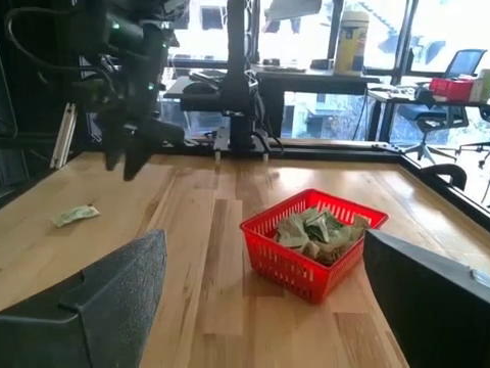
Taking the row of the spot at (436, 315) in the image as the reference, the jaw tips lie above it.
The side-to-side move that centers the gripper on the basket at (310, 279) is 58 millimetres to the right.
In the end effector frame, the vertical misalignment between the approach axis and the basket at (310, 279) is 139 millimetres down.
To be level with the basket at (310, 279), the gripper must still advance 169 millimetres.
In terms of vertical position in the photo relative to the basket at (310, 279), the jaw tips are further up.
